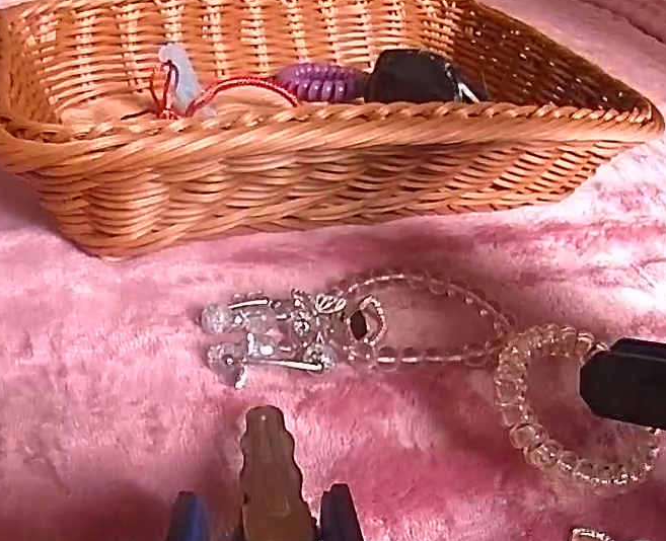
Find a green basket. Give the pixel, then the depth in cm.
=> I can't see the green basket here.
Quick check: how far is pixel (482, 453) from pixel (379, 505), in cm? A rough figure will do.
=> Roughly 4 cm.
What's the distance to the wicker basket located at (268, 182) from the camera position, in cm? A rough figure will do.
=> The depth is 21 cm.
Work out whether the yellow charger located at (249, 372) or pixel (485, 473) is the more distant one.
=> No yellow charger in view, so I can't say.
